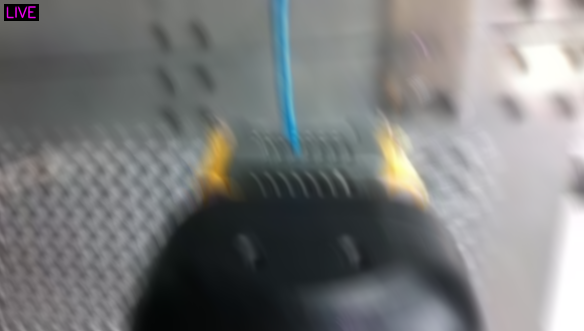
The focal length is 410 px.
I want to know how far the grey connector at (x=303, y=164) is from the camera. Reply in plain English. Along the camera's viewing axis, the grey connector at (x=303, y=164) is 10.9 centimeters out.
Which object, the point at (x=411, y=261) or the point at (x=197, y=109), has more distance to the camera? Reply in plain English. Ranking the point at (x=411, y=261) and the point at (x=197, y=109) by depth, the farther comes out as the point at (x=197, y=109).
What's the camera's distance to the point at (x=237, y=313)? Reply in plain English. The range from the camera to the point at (x=237, y=313) is 6.4 centimeters.
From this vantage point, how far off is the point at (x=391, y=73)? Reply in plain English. From the viewpoint of this photo, the point at (x=391, y=73) is 28.0 centimeters away.
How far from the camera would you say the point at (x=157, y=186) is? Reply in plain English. From the lens, the point at (x=157, y=186) is about 34.7 centimeters away.
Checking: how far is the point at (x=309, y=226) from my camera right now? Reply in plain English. The depth at the point at (x=309, y=226) is 7.8 centimeters.
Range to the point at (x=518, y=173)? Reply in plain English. In this image, the depth of the point at (x=518, y=173) is roughly 28.4 centimeters.
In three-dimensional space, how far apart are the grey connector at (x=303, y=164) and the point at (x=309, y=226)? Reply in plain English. The 3D distance between the grey connector at (x=303, y=164) and the point at (x=309, y=226) comes to 3.3 centimeters.
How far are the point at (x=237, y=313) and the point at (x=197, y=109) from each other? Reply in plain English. Between the point at (x=237, y=313) and the point at (x=197, y=109), the distance is 27.2 centimeters.
